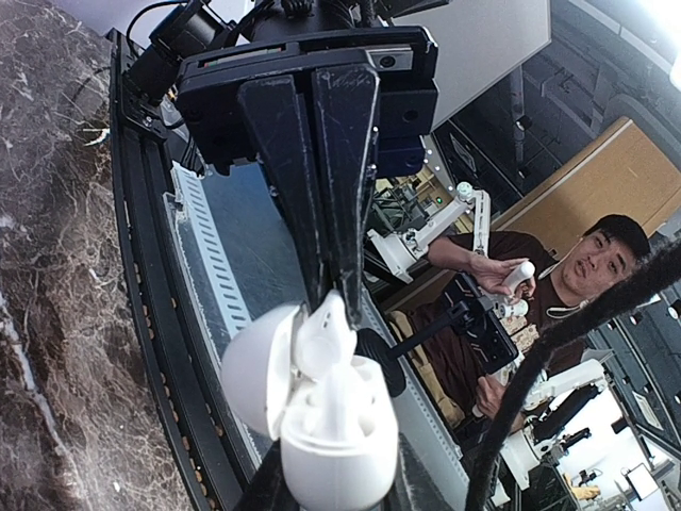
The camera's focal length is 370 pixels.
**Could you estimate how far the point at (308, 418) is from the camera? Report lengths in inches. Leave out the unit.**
2.6

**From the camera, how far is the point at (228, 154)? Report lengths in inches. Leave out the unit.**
6.1

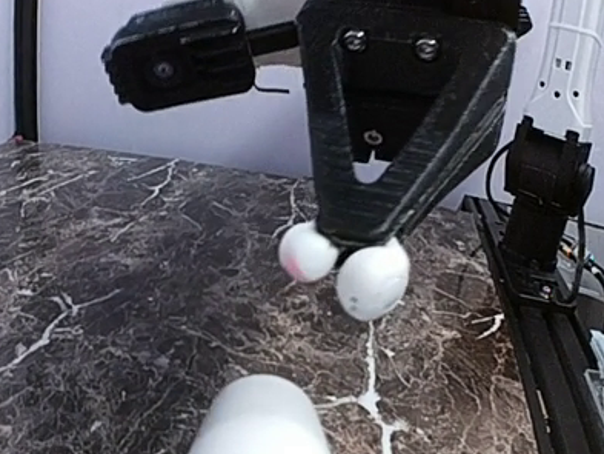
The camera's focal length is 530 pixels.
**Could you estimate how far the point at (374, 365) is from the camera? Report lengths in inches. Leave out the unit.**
13.7

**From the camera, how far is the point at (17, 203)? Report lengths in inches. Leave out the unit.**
20.4

